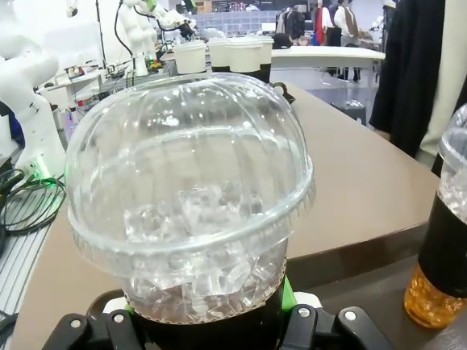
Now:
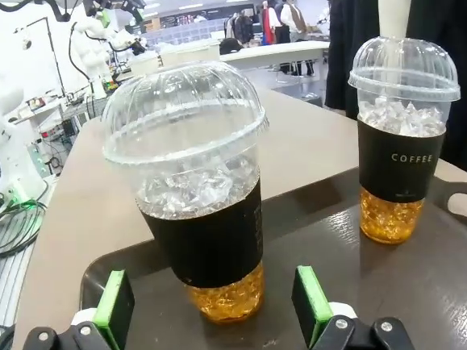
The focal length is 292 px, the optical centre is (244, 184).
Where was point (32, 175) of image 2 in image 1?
[57, 152]
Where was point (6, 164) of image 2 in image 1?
[31, 138]
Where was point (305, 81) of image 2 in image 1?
[350, 87]
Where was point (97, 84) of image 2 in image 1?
[140, 61]
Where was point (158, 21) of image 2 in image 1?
[210, 4]
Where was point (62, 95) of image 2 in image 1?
[103, 66]
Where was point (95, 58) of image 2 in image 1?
[141, 34]
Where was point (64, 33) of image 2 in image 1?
[111, 6]
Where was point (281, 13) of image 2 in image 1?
[335, 14]
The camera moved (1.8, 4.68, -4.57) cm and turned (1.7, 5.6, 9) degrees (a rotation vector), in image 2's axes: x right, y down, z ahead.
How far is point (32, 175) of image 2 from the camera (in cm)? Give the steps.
In image 1: (57, 152)
Lens distortion: too large to triangulate
Estimated depth: about 74.9 cm
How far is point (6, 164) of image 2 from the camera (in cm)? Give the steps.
In image 1: (31, 138)
Lens distortion: too large to triangulate
Estimated depth: about 66.8 cm
